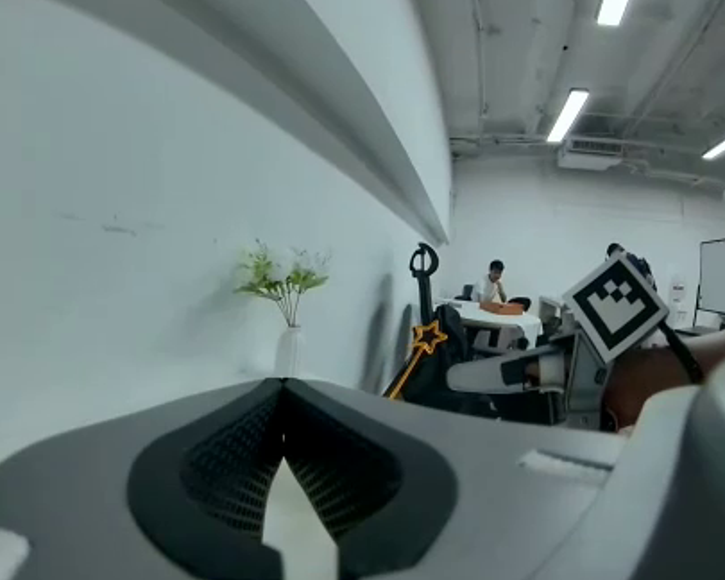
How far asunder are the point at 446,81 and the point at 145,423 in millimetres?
3616

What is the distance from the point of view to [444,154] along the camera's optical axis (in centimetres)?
305.3

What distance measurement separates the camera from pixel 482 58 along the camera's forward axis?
2.019m

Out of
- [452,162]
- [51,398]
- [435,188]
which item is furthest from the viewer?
[452,162]

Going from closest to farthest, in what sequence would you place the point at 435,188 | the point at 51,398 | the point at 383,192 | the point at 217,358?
1. the point at 51,398
2. the point at 217,358
3. the point at 383,192
4. the point at 435,188

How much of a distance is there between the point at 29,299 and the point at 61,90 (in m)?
0.257

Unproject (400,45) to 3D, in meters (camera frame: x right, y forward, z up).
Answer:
(0.228, 0.891, 0.992)

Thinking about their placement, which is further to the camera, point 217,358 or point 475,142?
point 475,142

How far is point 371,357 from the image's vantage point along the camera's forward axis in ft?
5.004

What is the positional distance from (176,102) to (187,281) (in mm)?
292

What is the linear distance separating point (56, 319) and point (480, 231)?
512.5 centimetres

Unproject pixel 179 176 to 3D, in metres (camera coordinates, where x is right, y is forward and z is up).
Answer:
(-0.269, 0.319, 0.170)

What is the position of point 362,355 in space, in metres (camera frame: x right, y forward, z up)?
(0.006, 1.356, -0.320)

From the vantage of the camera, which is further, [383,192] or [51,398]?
[383,192]

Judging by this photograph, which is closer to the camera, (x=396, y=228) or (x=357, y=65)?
(x=357, y=65)

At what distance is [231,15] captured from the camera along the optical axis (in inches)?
11.71

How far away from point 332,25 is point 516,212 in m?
4.825

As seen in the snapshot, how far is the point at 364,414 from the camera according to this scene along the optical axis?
90 mm

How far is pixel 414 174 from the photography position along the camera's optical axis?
1264 mm

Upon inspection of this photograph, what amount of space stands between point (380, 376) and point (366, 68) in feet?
5.561

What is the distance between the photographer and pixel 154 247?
306mm

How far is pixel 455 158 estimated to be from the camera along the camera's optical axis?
4684 mm

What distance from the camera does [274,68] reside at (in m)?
0.455
